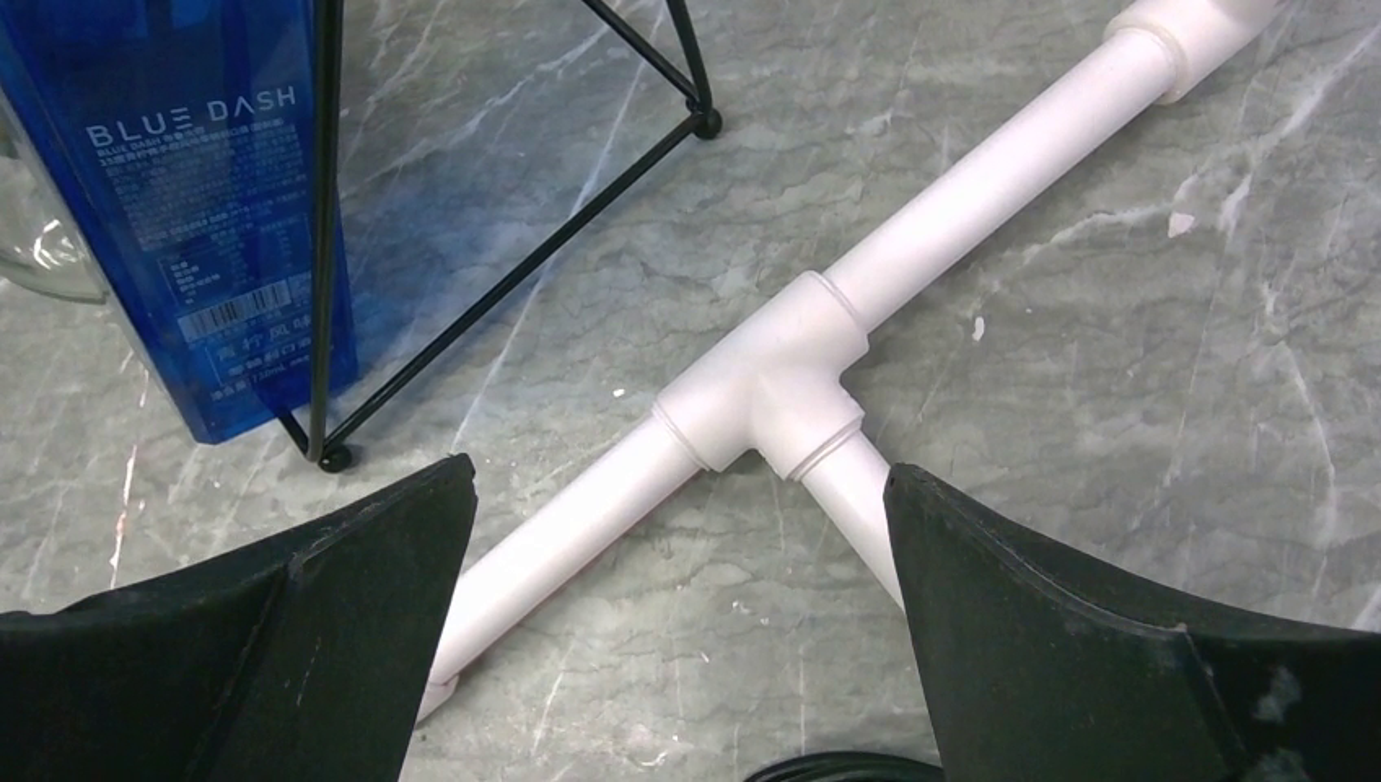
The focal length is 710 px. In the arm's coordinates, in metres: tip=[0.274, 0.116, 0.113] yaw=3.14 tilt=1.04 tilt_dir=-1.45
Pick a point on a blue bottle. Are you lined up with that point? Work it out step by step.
Blue bottle: at (155, 88)
Going straight down, the gripper lands at: (747, 486)
Error right in the picture ~ -0.103 m
Error up in the picture ~ 0.079 m
Picture right, in the arm's axes = (cos(yaw), sin(yaw)) = (cos(3.14), sin(3.14)) = (-1.000, 0.002)
Picture up, in the arm's axes = (-sin(yaw), cos(yaw)) = (-0.002, -1.000)
Move = error right * picture right + error up * picture up = -0.103 * (-1.000, 0.002) + 0.079 * (-0.002, -1.000) = (0.103, -0.079) m
New position = tip + move = (0.274, 0.116) + (0.103, -0.079) = (0.377, 0.037) m
Distance to move = sqrt(0.103**2 + (-0.079)**2) = 0.130 m
Lined up (within 0.02 m)? 0.130 >= 0.02, so no
